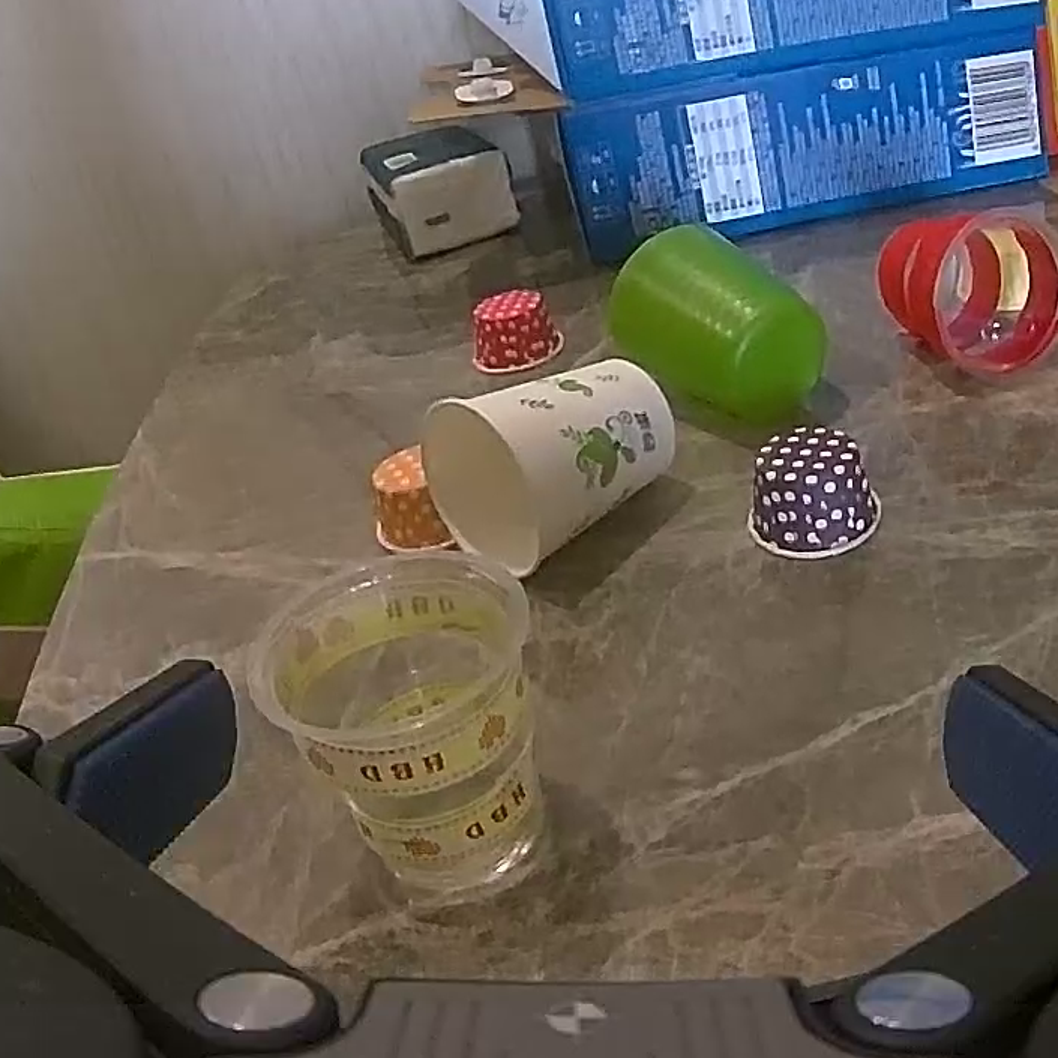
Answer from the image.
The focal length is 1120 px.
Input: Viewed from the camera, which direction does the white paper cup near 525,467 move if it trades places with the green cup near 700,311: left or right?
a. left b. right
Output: b
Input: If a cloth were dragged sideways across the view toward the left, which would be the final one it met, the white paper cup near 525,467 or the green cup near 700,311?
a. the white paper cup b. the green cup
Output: a
